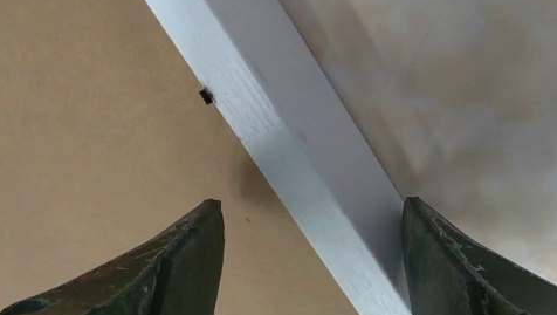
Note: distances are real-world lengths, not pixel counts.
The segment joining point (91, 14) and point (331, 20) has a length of 9.1 centimetres.
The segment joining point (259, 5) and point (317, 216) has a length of 6.2 centimetres.
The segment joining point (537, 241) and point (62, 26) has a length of 17.6 centimetres.
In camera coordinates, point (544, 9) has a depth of 10.6 centimetres.
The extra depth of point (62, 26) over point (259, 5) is 5.2 centimetres.
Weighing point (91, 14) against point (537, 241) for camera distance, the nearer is point (537, 241).
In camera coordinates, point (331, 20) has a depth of 13.5 centimetres.
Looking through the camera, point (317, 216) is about 15.0 centimetres away.
